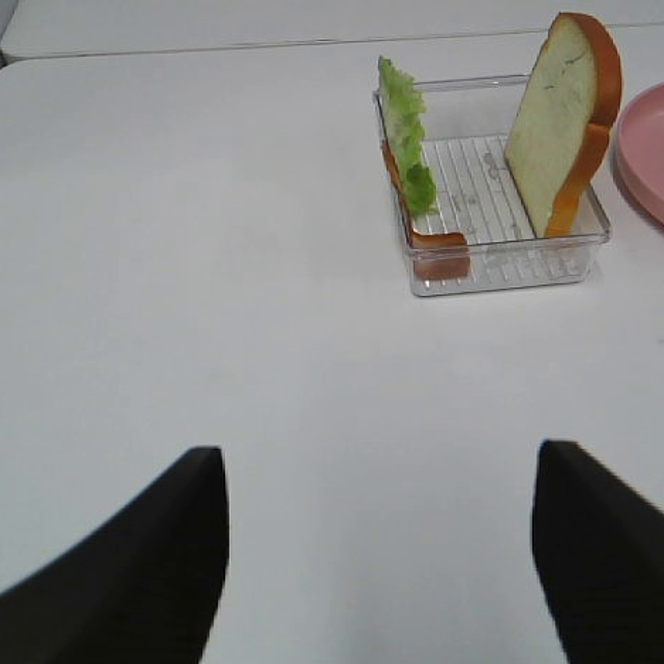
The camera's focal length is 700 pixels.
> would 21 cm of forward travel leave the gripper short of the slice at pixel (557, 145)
yes
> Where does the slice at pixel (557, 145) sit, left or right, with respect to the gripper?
right
